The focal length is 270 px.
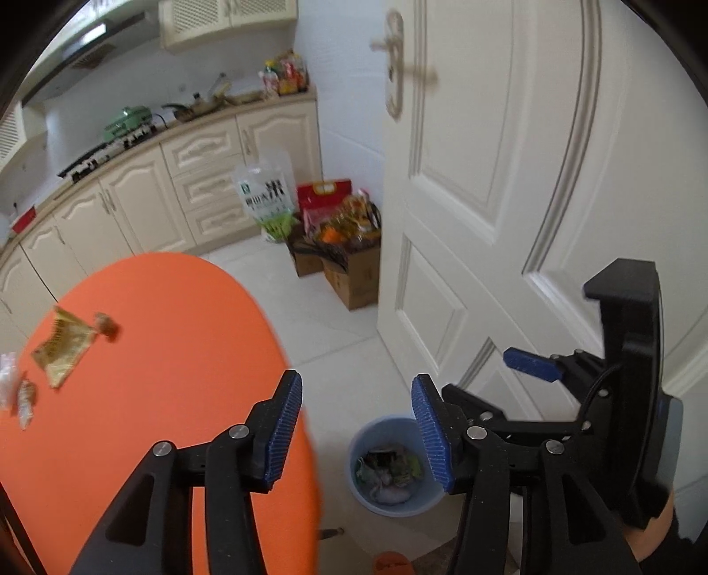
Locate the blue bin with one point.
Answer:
(360, 479)

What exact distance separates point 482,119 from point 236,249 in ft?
5.238

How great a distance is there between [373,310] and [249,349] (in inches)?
39.22

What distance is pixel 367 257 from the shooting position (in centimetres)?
105.8

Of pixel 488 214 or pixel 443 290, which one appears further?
pixel 443 290

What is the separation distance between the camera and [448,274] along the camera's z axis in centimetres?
44.4

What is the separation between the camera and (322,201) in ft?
3.921

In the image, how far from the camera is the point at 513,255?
0.290 metres

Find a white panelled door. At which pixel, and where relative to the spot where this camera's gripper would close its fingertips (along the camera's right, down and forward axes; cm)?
(509, 177), offset (16.7, -16.9, 11.7)

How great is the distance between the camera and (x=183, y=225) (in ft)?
4.658

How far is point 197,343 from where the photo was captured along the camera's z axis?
25.6cm

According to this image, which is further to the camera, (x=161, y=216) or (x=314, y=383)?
(x=161, y=216)

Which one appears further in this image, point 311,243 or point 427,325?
point 311,243

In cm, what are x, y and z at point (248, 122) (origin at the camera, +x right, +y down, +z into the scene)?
(-54.2, -93.0, 117.0)

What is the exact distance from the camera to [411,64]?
0.303m

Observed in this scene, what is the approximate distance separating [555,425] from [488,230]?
0.890 ft

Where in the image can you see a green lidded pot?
[128,120]

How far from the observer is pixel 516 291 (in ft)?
1.001

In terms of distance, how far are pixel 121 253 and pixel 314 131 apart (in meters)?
1.399

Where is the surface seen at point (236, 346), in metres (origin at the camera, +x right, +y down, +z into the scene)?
(-0.110, 0.041, 0.250)
